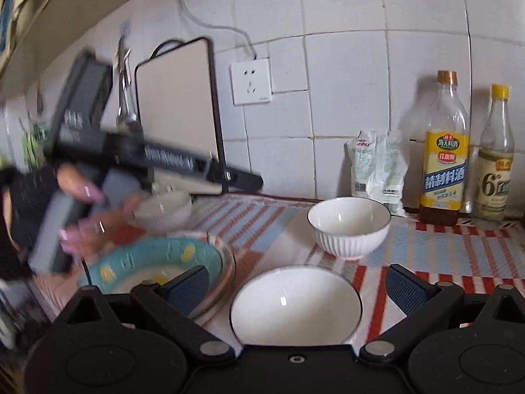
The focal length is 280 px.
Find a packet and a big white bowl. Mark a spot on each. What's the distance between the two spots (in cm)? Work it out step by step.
Packet: at (378, 171), depth ≈ 49.7 cm
Big white bowl: at (349, 227), depth ≈ 41.1 cm
Difference across the image ≈ 11.8 cm
Depth difference = 49.7 - 41.1 = 8.6 cm
Straight-line distance = √(difference across the image² + depth difference²) = √(11.8² + 8.6²) = 14.6 cm
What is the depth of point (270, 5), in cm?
45.2
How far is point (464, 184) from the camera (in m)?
0.451
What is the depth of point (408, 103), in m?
0.464
